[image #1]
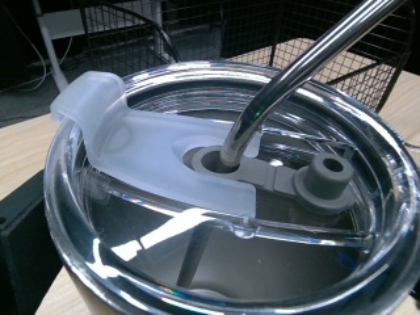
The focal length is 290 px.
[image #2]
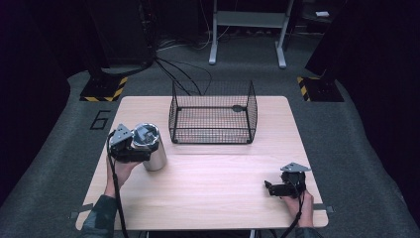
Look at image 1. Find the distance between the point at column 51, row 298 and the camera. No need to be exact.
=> About 21 centimetres.
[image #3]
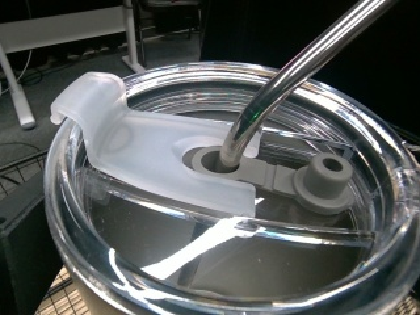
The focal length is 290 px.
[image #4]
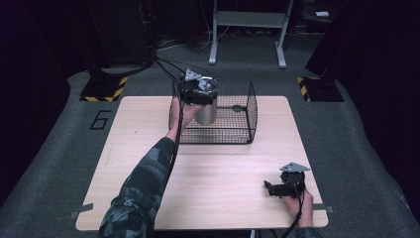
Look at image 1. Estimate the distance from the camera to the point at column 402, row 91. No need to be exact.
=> About 49 centimetres.
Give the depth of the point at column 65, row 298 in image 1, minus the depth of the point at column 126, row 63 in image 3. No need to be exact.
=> -174 centimetres.
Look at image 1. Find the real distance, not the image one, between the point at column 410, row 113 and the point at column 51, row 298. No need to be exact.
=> About 51 centimetres.
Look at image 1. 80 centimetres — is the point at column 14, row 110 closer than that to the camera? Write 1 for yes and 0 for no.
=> 0
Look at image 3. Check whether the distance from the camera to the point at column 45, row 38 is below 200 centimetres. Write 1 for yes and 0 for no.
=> 1
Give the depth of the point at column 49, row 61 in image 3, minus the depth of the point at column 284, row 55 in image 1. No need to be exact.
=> 121 centimetres.
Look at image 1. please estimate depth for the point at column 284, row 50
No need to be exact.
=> About 65 centimetres.
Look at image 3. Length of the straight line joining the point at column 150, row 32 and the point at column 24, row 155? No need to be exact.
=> About 132 centimetres.
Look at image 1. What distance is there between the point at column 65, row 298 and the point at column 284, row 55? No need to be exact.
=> About 60 centimetres.
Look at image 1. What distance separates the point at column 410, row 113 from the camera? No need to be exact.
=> About 44 centimetres.
